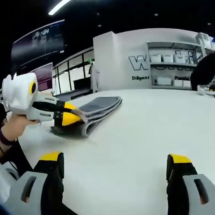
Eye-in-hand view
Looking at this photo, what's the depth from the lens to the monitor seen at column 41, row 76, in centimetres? About 63.4cm from the camera.
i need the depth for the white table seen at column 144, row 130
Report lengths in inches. About 8.6in from the camera.
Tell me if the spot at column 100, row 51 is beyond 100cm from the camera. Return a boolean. true
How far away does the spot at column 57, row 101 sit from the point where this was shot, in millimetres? That's 214mm.
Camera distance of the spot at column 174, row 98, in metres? It's 0.499m away.
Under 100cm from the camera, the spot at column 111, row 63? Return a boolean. false
